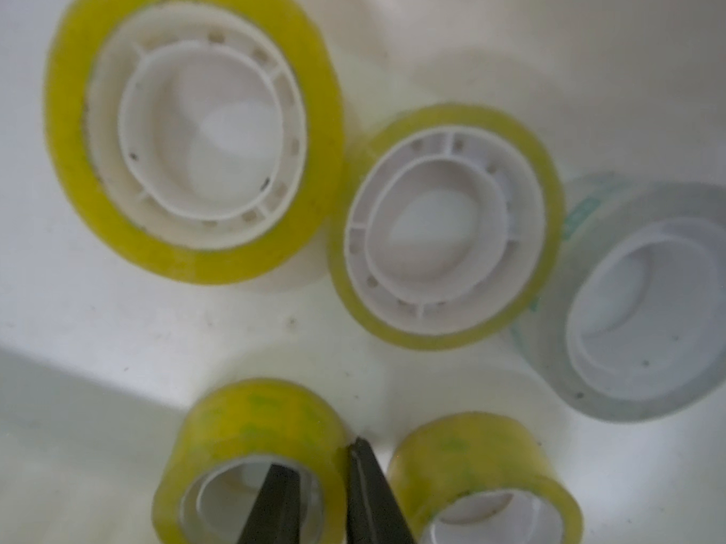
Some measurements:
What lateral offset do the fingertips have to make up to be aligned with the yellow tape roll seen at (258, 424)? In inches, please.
Left by 0.6in.
